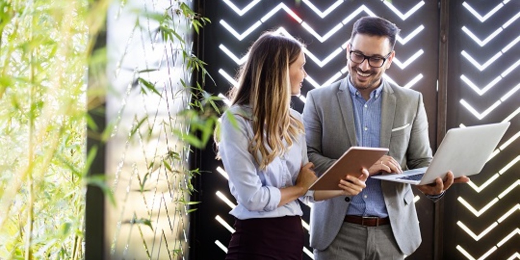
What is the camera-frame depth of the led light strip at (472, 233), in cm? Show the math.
Edge pixels: (456, 223), (498, 224)
Actual size across the view: about 25.0 cm
Size in the image = sqrt((498 - 456)^2 + (224 - 223)^2) = 42 px
Focal length: about 680 px
Depth = focal length * actual size / size in the image = 680 * 25.0 / 42 = 404.8 cm
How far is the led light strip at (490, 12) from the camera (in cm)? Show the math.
Edge pixels: (462, 3), (509, 1)
Actual size across the view: about 27.9 cm
Size in the image = sqrt((509 - 462)^2 + (3 - 1)^2) = 47 px
Depth = focal length * actual size / size in the image = 680 * 27.9 / 47 = 403.7 cm
